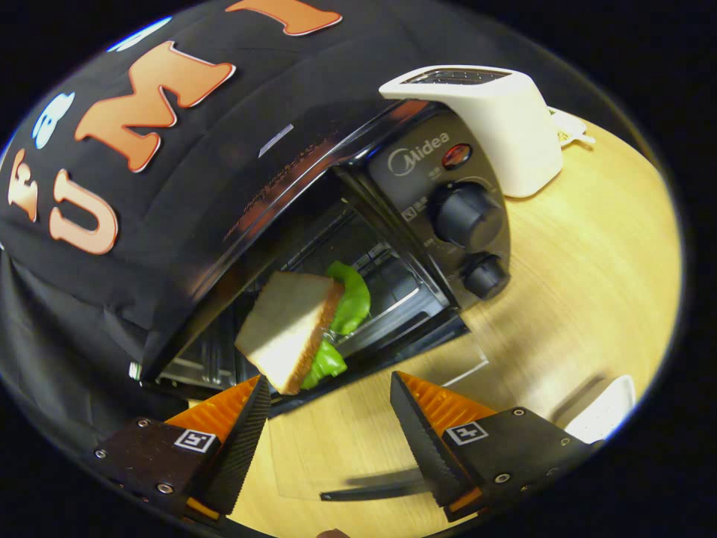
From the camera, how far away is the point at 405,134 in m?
0.074

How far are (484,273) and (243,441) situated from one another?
0.556ft

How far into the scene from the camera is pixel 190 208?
471mm

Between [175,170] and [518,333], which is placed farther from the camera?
[175,170]

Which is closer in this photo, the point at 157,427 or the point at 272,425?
the point at 157,427

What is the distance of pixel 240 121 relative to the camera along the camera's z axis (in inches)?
14.42

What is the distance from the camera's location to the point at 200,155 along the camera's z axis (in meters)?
0.385

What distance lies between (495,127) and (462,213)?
0.581 feet

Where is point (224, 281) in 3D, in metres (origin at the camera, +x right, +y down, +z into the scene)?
(-0.061, 0.006, 0.100)

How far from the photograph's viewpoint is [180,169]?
1.276ft

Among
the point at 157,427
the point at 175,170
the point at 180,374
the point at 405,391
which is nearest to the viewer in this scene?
the point at 157,427

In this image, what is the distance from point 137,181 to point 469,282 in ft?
2.150

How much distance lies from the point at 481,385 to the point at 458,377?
0.079 ft

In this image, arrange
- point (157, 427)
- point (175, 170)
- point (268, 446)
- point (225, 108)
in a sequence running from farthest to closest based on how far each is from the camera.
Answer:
point (175, 170), point (225, 108), point (268, 446), point (157, 427)

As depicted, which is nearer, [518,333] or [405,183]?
[405,183]

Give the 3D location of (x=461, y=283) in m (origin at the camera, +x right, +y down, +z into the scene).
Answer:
(0.070, 0.010, 0.155)

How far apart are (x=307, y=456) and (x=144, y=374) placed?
215mm

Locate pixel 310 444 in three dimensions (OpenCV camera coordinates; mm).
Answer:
(-48, 239, 215)

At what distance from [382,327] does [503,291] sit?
0.124 metres

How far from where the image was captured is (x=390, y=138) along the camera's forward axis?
0.074m

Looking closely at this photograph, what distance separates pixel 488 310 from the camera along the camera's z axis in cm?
20.0

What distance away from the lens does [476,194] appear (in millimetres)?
94

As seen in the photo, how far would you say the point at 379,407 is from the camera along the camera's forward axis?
0.676 feet
